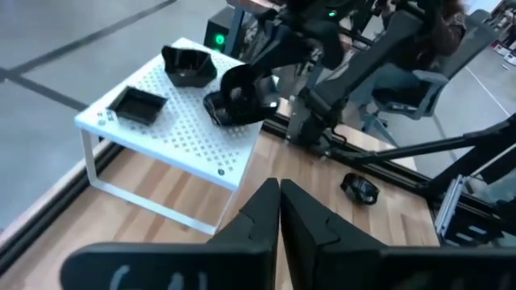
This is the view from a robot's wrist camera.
Q1. Is the black dish at [190, 69] small enough across to fit a 0.1 m opening? Reply YES or NO.
A1. YES

Q2. Guess how far the black dish at [190, 69] is from the lens. Give it in metres.
A2. 0.45 m

